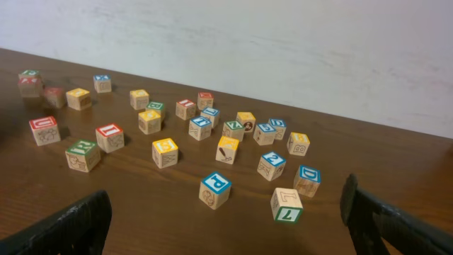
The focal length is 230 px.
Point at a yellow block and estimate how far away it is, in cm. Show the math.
Location: (165, 145)
Edge pixels: (156, 147), (175, 143)
Size in pixels = sqrt((175 - 156)^2 + (147 - 143)^2) = 19 px
Actual size: about 2.8 cm
Distance = focal length * actual size / size in pixels = 230 * 2.8 / 19 = 33.9 cm
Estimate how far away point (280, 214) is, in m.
0.29
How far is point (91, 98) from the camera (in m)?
0.49
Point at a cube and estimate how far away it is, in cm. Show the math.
Location: (287, 207)
Edge pixels: (285, 222), (288, 189)
Size in pixels = sqrt((288 - 285)^2 + (222 - 189)^2) = 33 px
Actual size: about 4.2 cm
Distance = focal length * actual size / size in pixels = 230 * 4.2 / 33 = 29.3 cm
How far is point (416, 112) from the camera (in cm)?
59.0
